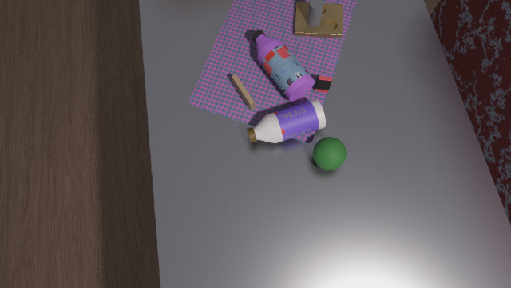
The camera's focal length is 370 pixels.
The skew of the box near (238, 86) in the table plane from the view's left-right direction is 59 degrees.
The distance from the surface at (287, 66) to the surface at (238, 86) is 0.115 m.
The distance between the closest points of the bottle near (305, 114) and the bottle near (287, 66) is 0.020 m.
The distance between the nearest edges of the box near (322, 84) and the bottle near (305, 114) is 0.038 m.
